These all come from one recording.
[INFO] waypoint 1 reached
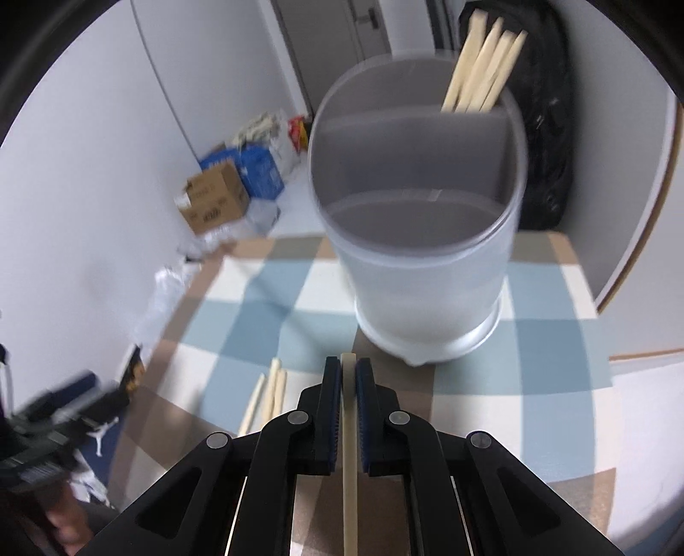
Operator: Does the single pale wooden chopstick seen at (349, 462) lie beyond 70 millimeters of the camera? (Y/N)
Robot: Y.
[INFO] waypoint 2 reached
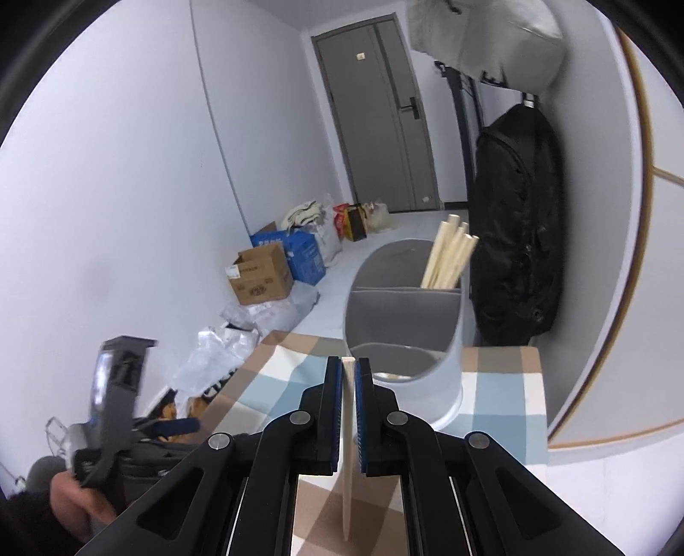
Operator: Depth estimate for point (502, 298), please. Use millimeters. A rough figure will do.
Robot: 417 millimeters.
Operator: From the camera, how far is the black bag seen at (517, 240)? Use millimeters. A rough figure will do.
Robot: 336 millimeters.
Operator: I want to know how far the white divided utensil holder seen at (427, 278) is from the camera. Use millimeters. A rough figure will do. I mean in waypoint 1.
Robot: 112 millimeters.
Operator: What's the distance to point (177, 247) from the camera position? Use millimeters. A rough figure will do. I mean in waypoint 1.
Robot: 967 millimeters.
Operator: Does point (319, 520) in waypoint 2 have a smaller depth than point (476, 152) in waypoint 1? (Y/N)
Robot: N.
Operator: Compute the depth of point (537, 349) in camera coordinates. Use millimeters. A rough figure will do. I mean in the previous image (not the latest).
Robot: 157 millimeters.
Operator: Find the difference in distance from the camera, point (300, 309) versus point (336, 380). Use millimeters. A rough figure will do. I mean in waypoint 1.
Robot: 129 millimeters.
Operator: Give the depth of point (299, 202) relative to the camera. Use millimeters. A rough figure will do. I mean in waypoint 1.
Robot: 1213 millimeters.
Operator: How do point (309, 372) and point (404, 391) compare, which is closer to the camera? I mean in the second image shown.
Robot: Point (404, 391).
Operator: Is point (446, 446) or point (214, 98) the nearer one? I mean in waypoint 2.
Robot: Point (446, 446).
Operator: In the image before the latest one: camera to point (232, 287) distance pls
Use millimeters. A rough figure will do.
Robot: 274 millimeters.
